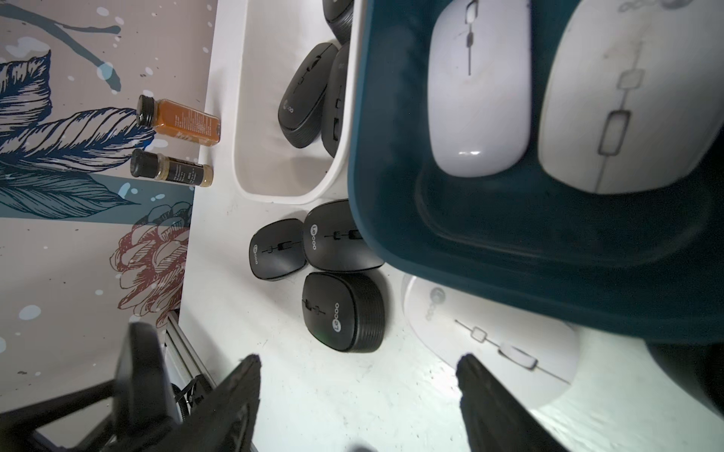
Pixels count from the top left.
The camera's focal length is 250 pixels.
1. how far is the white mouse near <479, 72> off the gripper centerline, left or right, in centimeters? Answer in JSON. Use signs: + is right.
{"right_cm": 6.6}
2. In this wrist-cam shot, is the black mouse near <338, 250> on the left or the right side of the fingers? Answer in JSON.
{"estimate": "left"}
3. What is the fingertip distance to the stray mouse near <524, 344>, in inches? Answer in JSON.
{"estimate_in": 3.5}
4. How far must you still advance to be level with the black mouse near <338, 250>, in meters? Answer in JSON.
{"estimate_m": 0.114}
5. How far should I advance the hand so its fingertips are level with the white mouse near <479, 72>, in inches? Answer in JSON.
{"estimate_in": 4.0}
